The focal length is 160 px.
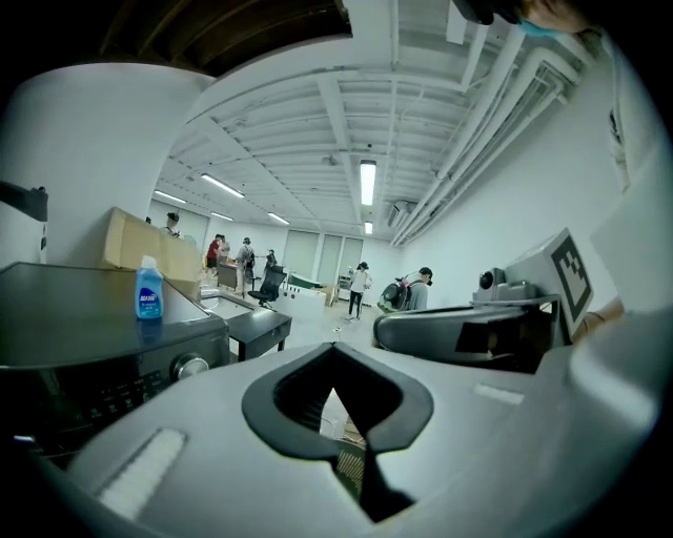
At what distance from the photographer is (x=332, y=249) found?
4.64 m

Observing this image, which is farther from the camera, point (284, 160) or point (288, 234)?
point (288, 234)

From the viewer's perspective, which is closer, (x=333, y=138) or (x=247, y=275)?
(x=333, y=138)

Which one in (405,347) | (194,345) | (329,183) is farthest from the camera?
(329,183)

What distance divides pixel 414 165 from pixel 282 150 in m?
1.94

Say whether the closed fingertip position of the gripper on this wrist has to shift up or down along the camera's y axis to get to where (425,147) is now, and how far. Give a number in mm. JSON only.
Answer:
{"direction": "up", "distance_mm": 1502}

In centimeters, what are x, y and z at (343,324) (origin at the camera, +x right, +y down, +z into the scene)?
(24.0, 131.3, 349.0)

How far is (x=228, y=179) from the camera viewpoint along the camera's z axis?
290.3 cm

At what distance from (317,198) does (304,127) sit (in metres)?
2.00

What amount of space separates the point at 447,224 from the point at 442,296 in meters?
1.13

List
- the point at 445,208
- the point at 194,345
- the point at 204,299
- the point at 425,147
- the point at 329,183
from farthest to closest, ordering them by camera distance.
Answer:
the point at 329,183 → the point at 445,208 → the point at 425,147 → the point at 204,299 → the point at 194,345

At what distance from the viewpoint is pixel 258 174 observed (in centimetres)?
268.0

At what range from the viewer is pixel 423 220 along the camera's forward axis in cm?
294.3

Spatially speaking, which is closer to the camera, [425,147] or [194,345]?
[194,345]

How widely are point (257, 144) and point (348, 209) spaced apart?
2.51m

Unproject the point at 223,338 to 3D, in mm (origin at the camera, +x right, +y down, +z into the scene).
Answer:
(-197, 131, 239)

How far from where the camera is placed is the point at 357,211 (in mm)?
3472

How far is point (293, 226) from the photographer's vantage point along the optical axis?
185.07 inches

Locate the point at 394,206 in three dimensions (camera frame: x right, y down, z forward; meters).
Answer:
(1.230, -1.201, 2.916)

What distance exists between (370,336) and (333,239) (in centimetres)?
289.4

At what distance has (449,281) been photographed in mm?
1884

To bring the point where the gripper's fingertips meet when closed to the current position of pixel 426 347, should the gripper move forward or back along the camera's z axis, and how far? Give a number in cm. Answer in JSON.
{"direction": "back", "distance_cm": 2.6}

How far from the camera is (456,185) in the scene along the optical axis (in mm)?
1582

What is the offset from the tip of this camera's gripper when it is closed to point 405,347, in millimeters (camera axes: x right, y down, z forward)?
(39, -1, -19)

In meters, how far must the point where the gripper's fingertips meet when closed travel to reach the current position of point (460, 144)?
1.75

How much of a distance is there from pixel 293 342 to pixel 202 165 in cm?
374.7

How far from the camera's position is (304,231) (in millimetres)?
4684
